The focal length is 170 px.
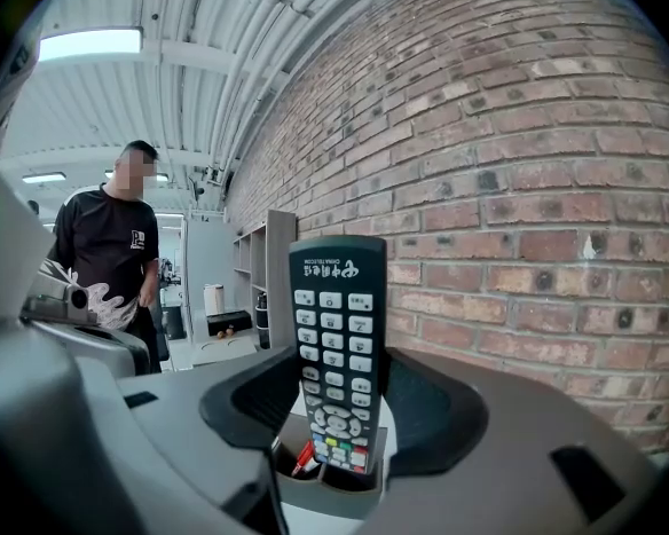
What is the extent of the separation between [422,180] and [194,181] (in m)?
3.92

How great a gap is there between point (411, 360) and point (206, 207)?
4451 millimetres

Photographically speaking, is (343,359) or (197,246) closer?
(343,359)

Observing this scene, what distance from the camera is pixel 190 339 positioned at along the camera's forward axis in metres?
1.35

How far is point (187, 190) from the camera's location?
119.25 inches

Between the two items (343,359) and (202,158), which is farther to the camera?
(202,158)

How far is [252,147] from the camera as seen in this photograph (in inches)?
63.38

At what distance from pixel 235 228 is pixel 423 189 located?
181.0 centimetres

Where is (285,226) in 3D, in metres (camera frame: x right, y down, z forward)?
(-0.206, -0.174, 0.712)

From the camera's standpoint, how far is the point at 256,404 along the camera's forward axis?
57 millimetres

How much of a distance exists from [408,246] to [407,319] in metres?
0.16

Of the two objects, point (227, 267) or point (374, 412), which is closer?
point (374, 412)

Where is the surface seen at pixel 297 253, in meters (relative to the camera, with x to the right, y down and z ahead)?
(-0.020, -0.007, 0.092)

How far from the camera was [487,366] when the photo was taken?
0.23m

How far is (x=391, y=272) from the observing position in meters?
0.40

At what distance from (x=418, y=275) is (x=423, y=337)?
0.14 m

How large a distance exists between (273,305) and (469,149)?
775 mm

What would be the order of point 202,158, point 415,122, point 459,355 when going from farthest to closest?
point 202,158, point 415,122, point 459,355

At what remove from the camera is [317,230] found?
2.078ft

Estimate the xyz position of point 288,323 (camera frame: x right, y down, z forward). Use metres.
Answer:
(-0.203, 0.245, 0.729)

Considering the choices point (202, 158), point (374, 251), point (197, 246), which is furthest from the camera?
point (202, 158)

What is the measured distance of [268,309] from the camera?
67.3 centimetres

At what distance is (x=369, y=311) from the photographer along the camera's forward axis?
7.7cm
